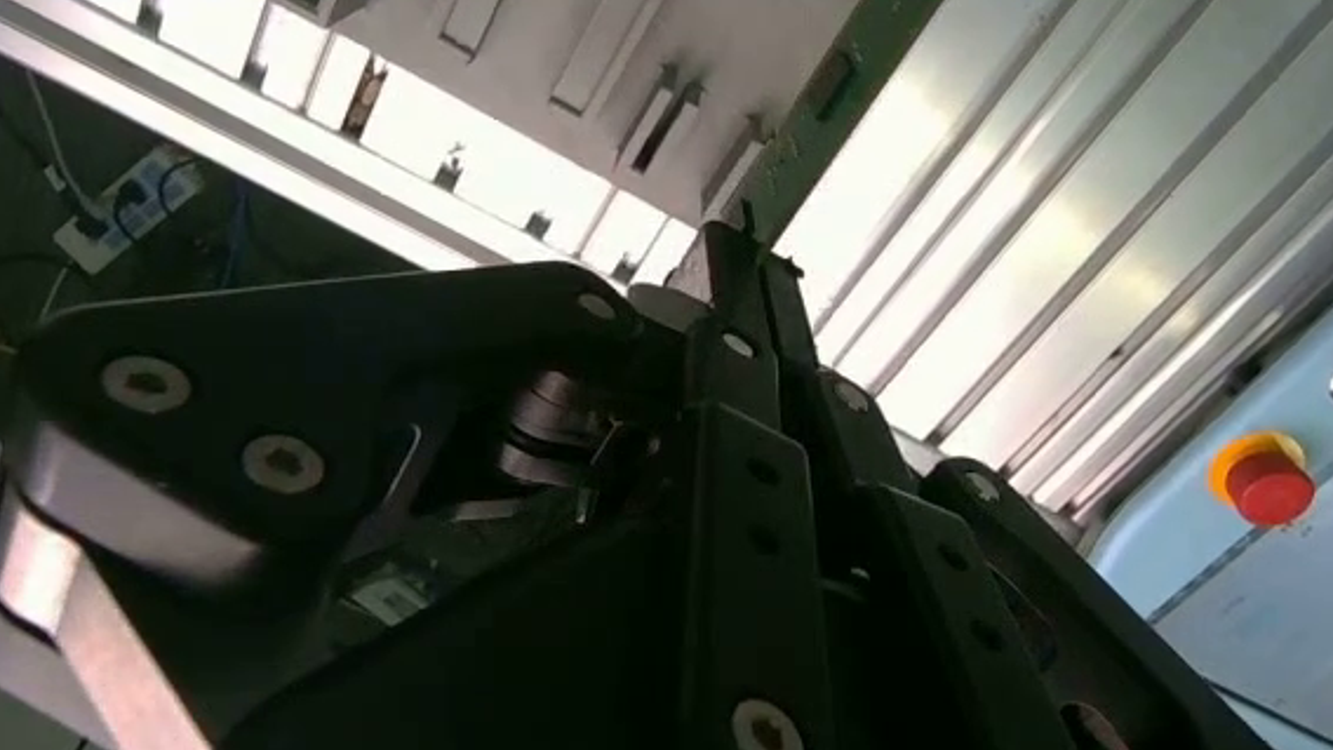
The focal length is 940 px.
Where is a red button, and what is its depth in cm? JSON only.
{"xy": [1270, 487], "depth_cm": 36.0}
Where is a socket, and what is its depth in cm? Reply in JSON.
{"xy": [142, 217], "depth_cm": 127.9}
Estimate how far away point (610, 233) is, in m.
0.376
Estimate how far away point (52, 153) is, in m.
1.248
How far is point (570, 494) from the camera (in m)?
0.118
